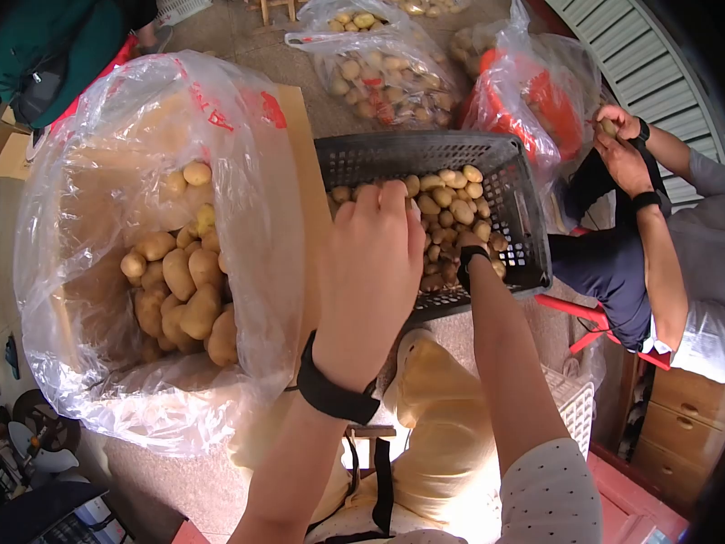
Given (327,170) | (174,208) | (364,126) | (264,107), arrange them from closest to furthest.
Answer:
(264,107) → (174,208) → (327,170) → (364,126)

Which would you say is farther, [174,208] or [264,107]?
[174,208]

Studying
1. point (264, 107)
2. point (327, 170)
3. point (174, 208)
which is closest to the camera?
point (264, 107)

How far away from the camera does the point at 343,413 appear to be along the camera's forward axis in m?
0.17

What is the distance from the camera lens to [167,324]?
319 millimetres

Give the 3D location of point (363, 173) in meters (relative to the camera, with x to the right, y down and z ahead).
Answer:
(0.005, -0.226, 0.617)

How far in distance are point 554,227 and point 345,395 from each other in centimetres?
97.5

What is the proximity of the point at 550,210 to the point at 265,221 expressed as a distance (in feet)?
3.17

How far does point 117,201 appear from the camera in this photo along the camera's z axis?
32.3 centimetres

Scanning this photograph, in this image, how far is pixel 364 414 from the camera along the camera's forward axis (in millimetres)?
167

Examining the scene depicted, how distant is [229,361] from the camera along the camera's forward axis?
11.59 inches

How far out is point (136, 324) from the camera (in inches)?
13.91

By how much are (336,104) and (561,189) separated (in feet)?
2.57

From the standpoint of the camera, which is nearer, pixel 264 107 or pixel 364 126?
pixel 264 107

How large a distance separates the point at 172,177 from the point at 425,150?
19.34 inches

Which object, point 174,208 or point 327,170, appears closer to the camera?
point 174,208

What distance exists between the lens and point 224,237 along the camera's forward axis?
25.2 cm

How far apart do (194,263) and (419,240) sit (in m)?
0.30

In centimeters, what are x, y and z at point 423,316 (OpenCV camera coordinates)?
(10.9, 7.8, 48.8)

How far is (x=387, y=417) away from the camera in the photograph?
730 millimetres

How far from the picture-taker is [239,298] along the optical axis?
10.11 inches

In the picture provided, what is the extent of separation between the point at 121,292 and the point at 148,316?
0.09m

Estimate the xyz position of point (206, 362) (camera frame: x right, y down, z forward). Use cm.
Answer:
(-19.3, 11.2, 29.7)
